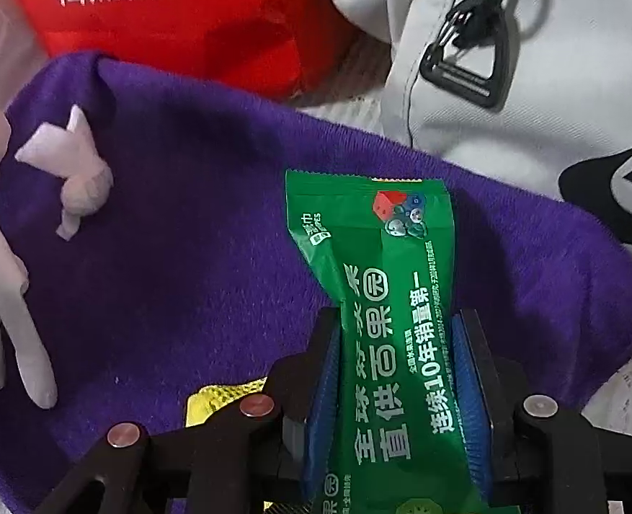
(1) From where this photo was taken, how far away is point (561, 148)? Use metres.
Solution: 0.130 m
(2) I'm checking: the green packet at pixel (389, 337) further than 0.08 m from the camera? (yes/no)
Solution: yes
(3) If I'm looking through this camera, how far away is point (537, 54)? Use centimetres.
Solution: 11.5 cm
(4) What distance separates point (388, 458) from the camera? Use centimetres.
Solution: 9.6 cm
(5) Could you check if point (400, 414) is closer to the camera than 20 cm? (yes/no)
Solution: yes
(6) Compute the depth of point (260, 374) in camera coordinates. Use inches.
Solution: 6.7 in
